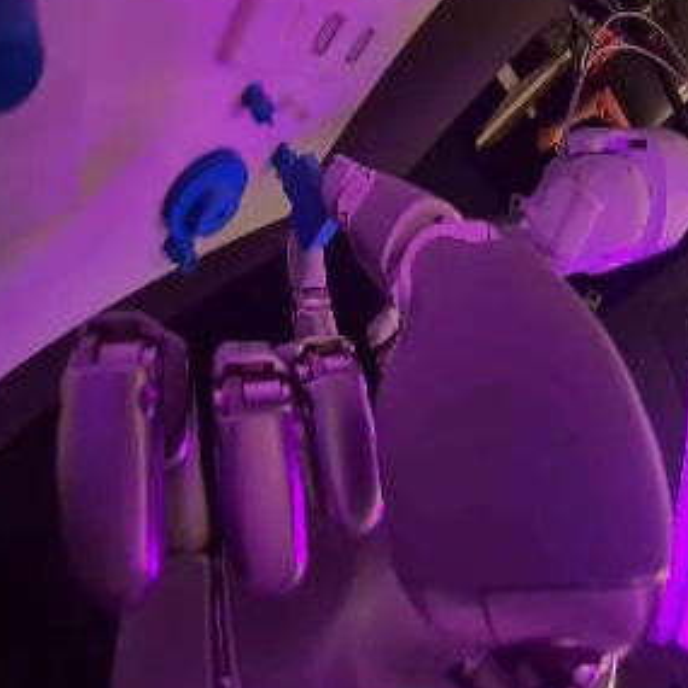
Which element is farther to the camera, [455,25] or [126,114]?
[455,25]

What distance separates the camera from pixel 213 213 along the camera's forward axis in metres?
0.196

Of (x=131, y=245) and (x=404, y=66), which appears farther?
(x=404, y=66)

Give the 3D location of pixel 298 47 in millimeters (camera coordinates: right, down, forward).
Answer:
(-27, -122, 142)

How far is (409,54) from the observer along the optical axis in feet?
0.772

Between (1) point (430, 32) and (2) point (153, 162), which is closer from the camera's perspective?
(2) point (153, 162)

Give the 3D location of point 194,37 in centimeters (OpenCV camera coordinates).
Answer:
(-6.4, -9.6, 10.2)

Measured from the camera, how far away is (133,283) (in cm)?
21.8

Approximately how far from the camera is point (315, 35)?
141 mm

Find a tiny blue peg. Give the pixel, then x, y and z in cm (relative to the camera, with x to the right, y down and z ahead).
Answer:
(259, 100), at (-4.9, -10.4, 15.6)

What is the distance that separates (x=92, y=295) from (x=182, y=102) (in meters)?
0.124

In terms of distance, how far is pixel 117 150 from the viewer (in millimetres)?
118

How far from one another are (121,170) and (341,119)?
0.196 meters

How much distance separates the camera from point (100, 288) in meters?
0.185

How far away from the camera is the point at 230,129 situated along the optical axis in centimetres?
17.2

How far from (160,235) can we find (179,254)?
0.018 meters

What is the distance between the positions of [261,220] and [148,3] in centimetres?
25.0

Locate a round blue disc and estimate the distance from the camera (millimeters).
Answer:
(201, 199), 185 millimeters

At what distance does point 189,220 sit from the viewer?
0.629 feet
